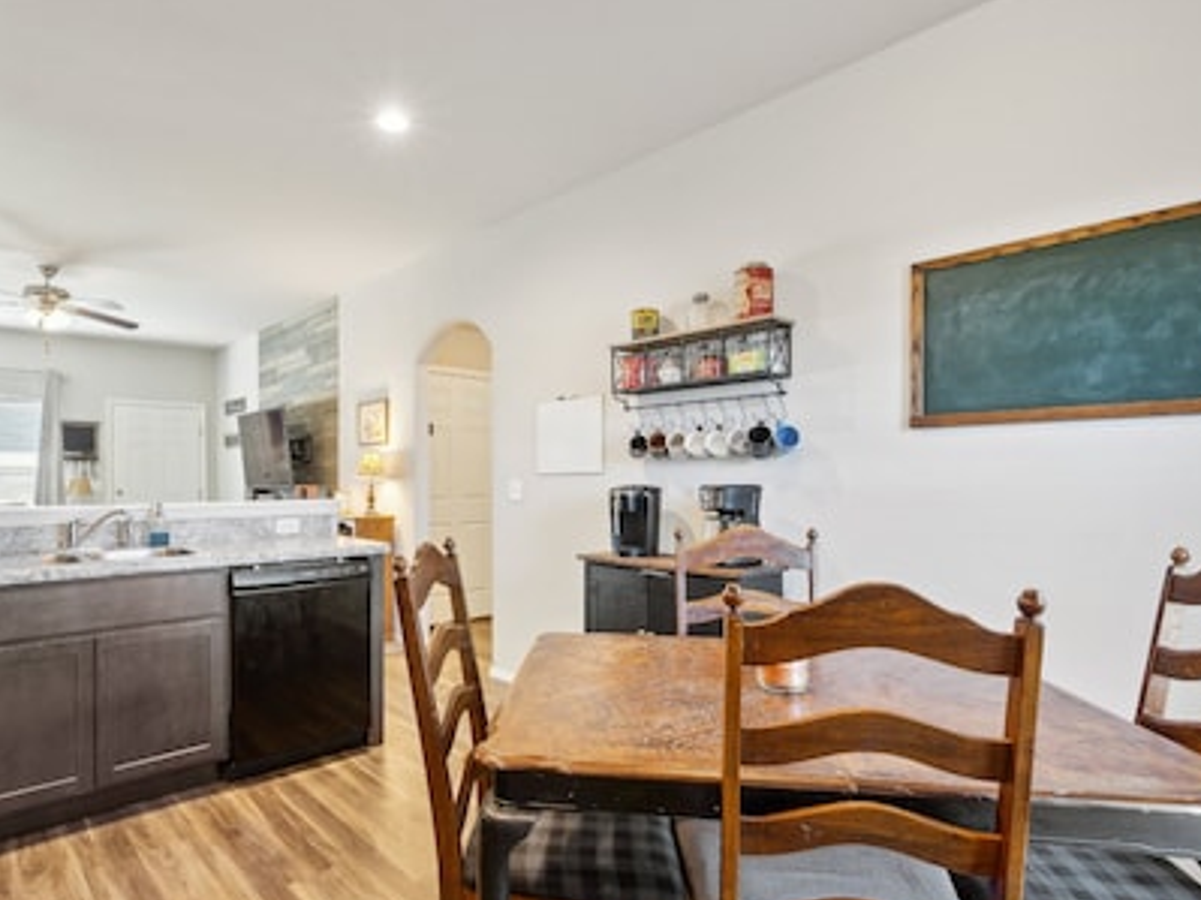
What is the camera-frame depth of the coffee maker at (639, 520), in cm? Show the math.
Edges: (635, 484), (635, 557)
Real size parallel to the image plane ≈ 33.5 cm
Apparent size = 557 - 484 = 73 px
Focal length ≈ 700 px
Depth = focal length × real size / apparent size = 700 × 33.5 / 73 = 321.2 cm
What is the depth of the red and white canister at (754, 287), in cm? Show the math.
Edges: (754, 262), (754, 318)
Real size parallel to the image plane ≈ 22.6 cm
Apparent size = 318 - 262 = 56 px
Depth = focal length × real size / apparent size = 700 × 22.6 / 56 = 282.5 cm
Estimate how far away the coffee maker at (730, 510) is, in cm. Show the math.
Edges: (698, 504), (761, 504)
Real size parallel to the image plane ≈ 26.0 cm
Apparent size = 761 - 698 = 63 px
Depth = focal length × real size / apparent size = 700 × 26.0 / 63 = 288.9 cm
